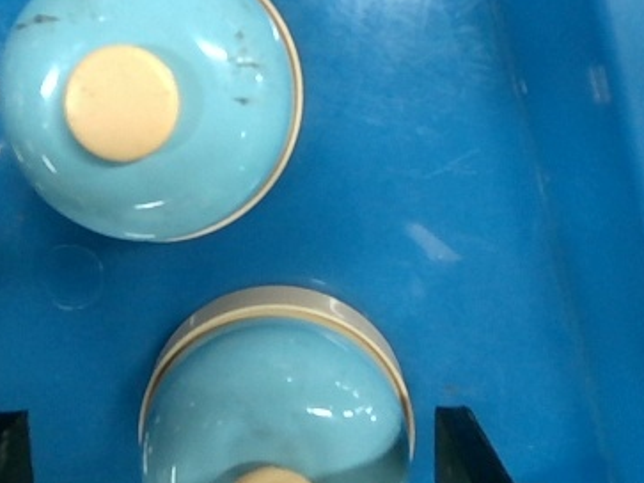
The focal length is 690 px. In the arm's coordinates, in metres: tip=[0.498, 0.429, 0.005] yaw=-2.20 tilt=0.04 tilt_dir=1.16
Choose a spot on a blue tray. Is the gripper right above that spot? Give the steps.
Blue tray: pixel (495, 185)
Spot straight below the gripper: (232, 421)
Error right in the picture ~ 0.064 m
Error up in the picture ~ 0.055 m
Picture right, in the arm's axes = (cos(yaw), sin(yaw)) = (cos(-2.20), sin(-2.20)) = (-0.589, -0.808)
Picture up, in the arm's axes = (-sin(yaw), cos(yaw)) = (0.808, -0.589)
Move = error right * picture right + error up * picture up = 0.064 * (-0.589, -0.808) + 0.055 * (0.808, -0.589) = (0.007, -0.084) m
Target = tip + move = (0.498, 0.429) + (0.007, -0.084) = (0.505, 0.345) m
Distance to move = sqrt(0.007**2 + (-0.084)**2) = 0.084 m
Lined up (within 0.02 m)? 0.084 >= 0.02, so no
